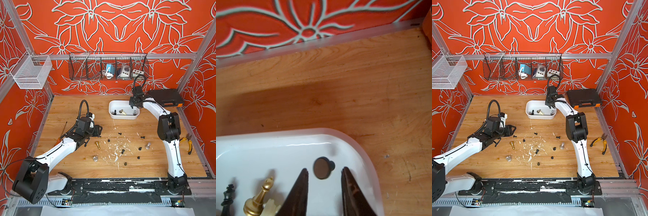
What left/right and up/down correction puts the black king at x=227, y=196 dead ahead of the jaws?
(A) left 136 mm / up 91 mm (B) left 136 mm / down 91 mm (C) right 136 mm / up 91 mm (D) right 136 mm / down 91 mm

B

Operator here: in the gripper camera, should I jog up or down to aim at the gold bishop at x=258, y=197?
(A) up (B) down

B

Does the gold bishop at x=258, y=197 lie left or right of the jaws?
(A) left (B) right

A

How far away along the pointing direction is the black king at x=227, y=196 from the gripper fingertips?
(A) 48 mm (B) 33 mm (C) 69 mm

B

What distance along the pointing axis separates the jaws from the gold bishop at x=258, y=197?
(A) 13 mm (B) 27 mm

B

